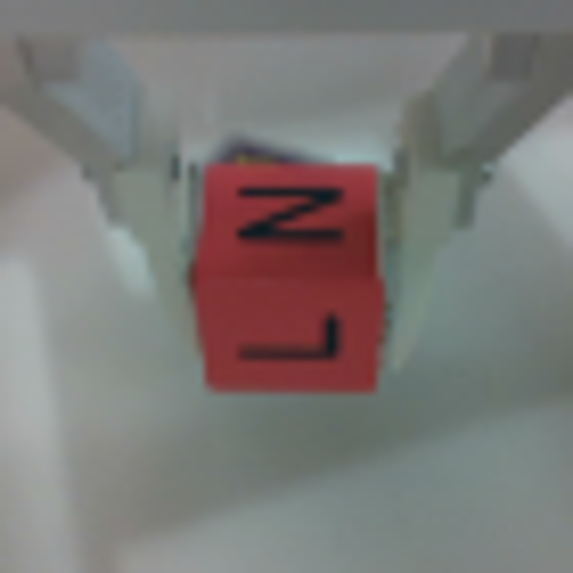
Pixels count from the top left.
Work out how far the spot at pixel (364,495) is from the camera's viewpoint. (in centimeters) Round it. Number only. 20
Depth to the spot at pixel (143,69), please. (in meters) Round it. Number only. 0.28
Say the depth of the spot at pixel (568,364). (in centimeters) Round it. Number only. 22
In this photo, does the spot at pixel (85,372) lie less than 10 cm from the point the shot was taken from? No.
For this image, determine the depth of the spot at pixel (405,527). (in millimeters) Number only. 191
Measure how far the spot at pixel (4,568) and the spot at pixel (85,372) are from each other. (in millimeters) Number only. 56
